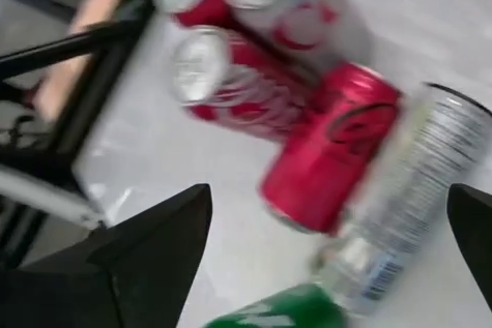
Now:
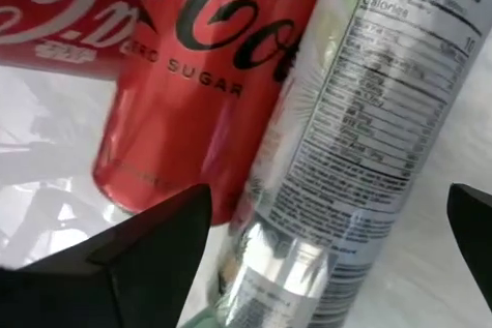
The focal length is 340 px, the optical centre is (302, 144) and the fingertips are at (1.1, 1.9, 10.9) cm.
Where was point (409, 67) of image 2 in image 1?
[435, 171]
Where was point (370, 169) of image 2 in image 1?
[410, 215]
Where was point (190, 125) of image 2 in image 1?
[320, 177]
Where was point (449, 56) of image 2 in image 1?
[454, 169]
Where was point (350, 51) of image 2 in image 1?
[408, 159]
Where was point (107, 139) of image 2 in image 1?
[273, 175]
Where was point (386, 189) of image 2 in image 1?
[417, 227]
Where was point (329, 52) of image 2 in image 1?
[398, 157]
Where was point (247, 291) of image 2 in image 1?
[337, 267]
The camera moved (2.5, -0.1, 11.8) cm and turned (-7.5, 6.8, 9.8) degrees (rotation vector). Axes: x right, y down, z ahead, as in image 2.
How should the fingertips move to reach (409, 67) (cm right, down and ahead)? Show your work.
In image 1: (435, 171)
Lens distortion: small
With the camera's turn undone = (435, 171) rotated by (7.5, -6.8, -9.8) degrees = (390, 108)
Parallax in y = 108 - 67 = 41 px
Pixels from centre = 108 - 144 = -36 px
Depth = (focal length × move down - pixels from centre × move ahead) / parallax = (340 × (-0.1) - (-36) × 11.8) / 41 = (-34 - (-424.8)) / 41 = 390.8 / 41 = 9.5 cm
Right of the camera = (x - centre x) × depth / focal length = (409 - 302) × 9.5 / 340 = 3.0 cm
Down from the camera = (y - centre y) × depth / focal length = (67 - 144) × 9.5 / 340 = -2.2 cm
From the fingertips = (right, down, depth) - fingertips = (3.0, -2.2, 9.5) - (1.1, 1.9, 10.9) = (1.9, -4.1, -1.4) cm
Between the fingers? no
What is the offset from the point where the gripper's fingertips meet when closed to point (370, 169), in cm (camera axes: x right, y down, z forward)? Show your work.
In image 1: (410, 215)
Lens distortion: small, but the point shifts too little to triangulate reliably
Depth by eye ≈ 10.2 cm
Right of the camera = (x - centre x) × depth / focal length = (370 - 302) × 10.2 / 340 = 2.0 cm
Down from the camera = (y - centre y) × depth / focal length = (169 - 144) × 10.2 / 340 = 0.7 cm
From the fingertips = (right, down, depth) - fingertips = (2.0, 0.7, 10.2) - (1.1, 1.9, 10.9) = (0.9, -1.2, -0.7) cm
Between the fingers? maybe
